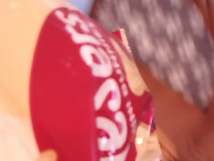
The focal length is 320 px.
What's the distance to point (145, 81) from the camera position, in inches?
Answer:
22.0 in.
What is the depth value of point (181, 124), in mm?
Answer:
482 mm.
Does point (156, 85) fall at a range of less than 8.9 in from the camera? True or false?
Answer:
False.
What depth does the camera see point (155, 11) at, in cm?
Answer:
56.1 cm.
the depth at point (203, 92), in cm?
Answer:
51.3 cm.
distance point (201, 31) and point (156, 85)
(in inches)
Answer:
4.4 in.
